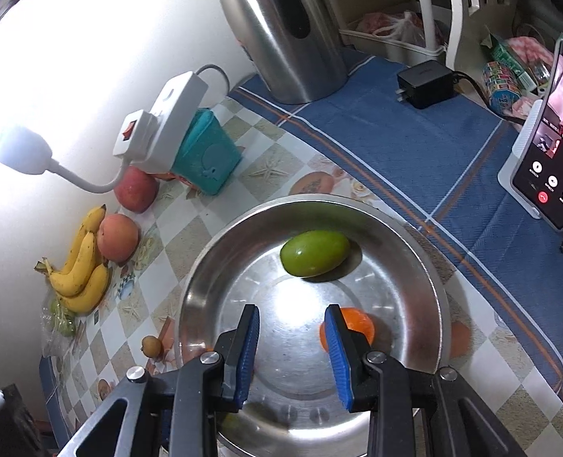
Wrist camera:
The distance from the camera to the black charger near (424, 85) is 21 centimeters.
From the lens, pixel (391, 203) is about 21 centimeters away.
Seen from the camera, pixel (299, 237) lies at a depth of 20 centimeters.
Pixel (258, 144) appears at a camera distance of 31 centimeters.
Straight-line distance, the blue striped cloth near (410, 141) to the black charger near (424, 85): 8 centimeters.
